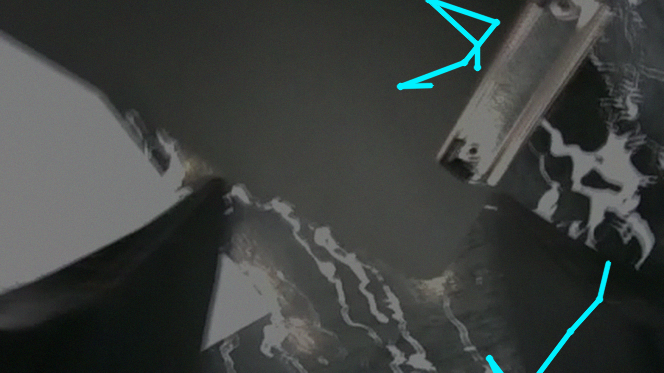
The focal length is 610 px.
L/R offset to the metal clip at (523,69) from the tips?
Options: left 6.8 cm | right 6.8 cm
right 6.8 cm

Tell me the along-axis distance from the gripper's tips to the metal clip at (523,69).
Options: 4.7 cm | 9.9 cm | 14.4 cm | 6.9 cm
9.9 cm

